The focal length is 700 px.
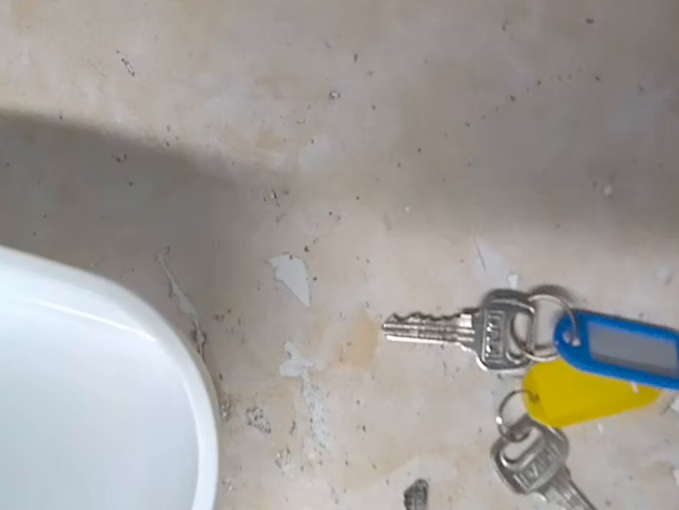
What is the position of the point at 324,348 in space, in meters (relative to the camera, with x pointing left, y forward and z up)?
(0.006, 0.252, -0.032)

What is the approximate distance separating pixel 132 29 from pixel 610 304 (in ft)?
0.639

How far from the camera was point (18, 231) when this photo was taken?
0.251 metres

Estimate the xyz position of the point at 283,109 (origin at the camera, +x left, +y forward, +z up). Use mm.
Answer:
(22, 257, 48)

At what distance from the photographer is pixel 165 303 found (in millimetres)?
251

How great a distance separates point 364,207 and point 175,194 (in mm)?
69

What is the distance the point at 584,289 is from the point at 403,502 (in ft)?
0.309

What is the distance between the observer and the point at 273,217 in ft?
0.836

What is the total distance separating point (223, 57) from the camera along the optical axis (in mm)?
258

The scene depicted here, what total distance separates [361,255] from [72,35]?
132mm

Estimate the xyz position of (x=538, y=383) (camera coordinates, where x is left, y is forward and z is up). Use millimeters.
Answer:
(-68, 253, -43)

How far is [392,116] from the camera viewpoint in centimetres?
25.9

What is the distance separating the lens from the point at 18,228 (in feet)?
0.822

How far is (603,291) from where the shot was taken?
25.8cm

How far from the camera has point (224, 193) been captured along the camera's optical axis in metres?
0.255

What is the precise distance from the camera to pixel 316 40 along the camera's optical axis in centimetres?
25.9

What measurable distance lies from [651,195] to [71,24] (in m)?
0.216

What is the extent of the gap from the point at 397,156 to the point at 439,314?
55 mm
